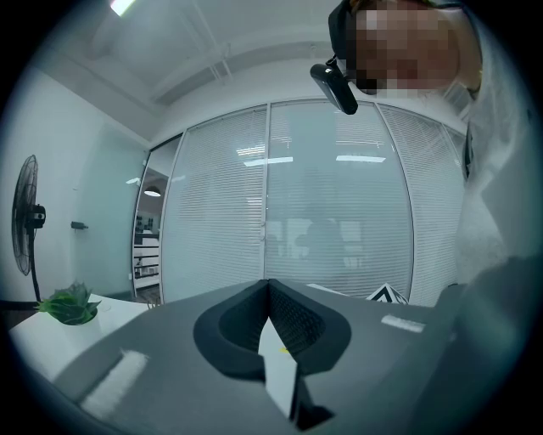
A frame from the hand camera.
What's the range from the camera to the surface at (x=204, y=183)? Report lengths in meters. Around 1.065 meters.
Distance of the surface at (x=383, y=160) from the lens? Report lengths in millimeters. Around 769 millimeters.
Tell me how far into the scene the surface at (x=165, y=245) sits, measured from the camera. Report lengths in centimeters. Around 106.7 centimeters.
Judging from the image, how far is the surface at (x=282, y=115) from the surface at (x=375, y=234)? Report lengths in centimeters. Around 126.4 centimeters.
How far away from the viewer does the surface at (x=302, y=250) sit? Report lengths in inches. Around 31.3 inches.
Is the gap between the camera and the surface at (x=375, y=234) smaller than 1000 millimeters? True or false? True.
